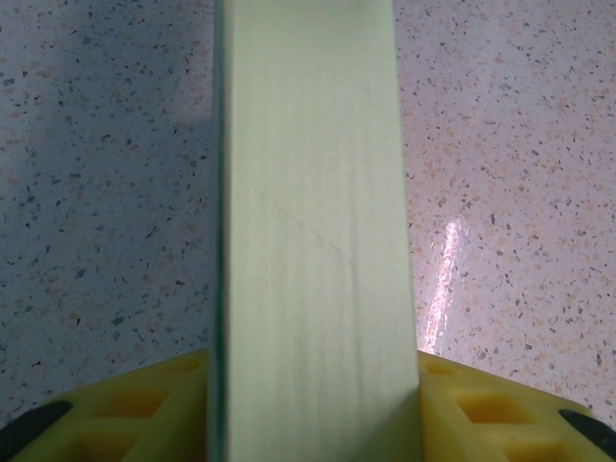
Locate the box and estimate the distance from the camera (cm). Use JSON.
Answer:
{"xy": [308, 231], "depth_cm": 7.0}

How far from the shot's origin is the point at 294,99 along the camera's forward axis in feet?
0.246

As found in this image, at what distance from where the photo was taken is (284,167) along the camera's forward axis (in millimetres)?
72

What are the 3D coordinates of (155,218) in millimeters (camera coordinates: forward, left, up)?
(170, 69, 6)

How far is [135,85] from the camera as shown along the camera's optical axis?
0.181m

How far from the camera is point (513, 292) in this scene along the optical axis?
0.608 feet

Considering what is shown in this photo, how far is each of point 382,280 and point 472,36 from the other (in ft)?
0.671

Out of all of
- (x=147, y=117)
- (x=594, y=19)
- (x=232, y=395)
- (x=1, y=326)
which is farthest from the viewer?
(x=594, y=19)

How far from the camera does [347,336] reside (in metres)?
0.068

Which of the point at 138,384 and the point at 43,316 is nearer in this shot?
the point at 138,384

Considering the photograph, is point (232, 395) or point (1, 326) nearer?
point (232, 395)

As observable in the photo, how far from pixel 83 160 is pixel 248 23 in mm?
132

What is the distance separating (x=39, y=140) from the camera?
6.69 inches

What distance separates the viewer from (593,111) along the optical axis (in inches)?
8.46

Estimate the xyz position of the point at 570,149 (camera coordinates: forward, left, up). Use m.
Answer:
(0.207, -0.147, 0.045)

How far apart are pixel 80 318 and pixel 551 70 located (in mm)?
279

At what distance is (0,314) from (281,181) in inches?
6.04

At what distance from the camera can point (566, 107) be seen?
0.699 ft
